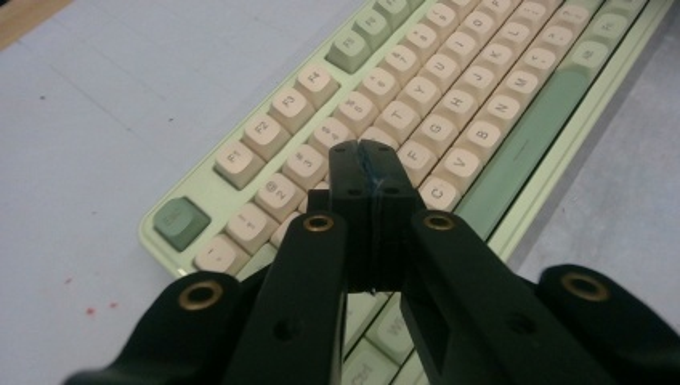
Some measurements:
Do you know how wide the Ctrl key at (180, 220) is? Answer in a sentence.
Side to side, the width of the Ctrl key at (180, 220) is about 1.9 cm.
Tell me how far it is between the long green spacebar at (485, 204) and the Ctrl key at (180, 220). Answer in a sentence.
The direct distance between the long green spacebar at (485, 204) and the Ctrl key at (180, 220) works out to 13.2 cm.
